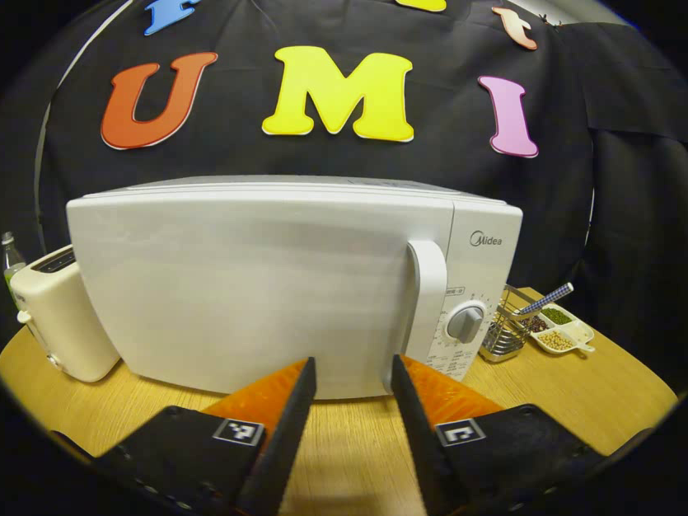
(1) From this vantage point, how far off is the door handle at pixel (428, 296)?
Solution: 16.1 centimeters
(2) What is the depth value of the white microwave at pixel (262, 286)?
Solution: 17.2 centimeters
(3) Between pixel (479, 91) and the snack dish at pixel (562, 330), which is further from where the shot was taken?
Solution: pixel (479, 91)
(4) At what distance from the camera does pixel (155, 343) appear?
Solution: 18.3 centimeters
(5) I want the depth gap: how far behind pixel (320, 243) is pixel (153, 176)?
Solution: 27.0 centimeters
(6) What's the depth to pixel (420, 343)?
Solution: 17.5 centimeters
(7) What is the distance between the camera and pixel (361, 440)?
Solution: 19.5 centimeters
